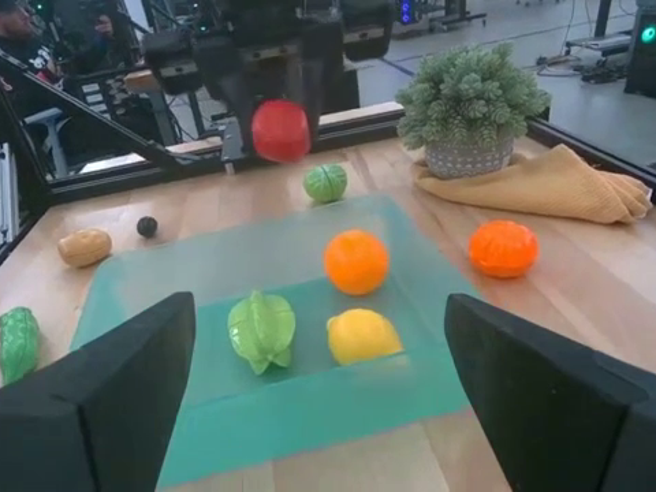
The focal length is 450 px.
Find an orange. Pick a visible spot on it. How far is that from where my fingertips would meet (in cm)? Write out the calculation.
Where the fingertips would meet: pixel (327, 318), depth ≈ 10.9 cm
Orange: pixel (357, 257), depth ≈ 35.7 cm
Ahead = object depth - fingertip depth = 35.7 - 10.9 = 24.8 cm
Right of the fingertips ≈ 4.8 cm
Down from the fingertips ≈ -0.7 cm
Straight-line distance = √(ahead² + right² + down²) = √(24.8² + 4.8² + (-0.7)²) = 25.3 cm
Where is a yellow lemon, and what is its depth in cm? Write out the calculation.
Pixel: (362, 335)
Opposite edges: (328, 342), (392, 326)
Apparent size = √((392 - 328)² + (342 - 326)²) = 66 px
True size ≈ 4.4 cm
Distance from the camera = focal length · true size / apparent size = 450 · 4.4 / 66 = 30.0 cm
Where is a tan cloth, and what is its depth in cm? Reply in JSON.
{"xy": [548, 185], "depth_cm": 43.2}
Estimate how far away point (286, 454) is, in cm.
26.5
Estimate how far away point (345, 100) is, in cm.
239.1
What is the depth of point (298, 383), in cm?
22.6
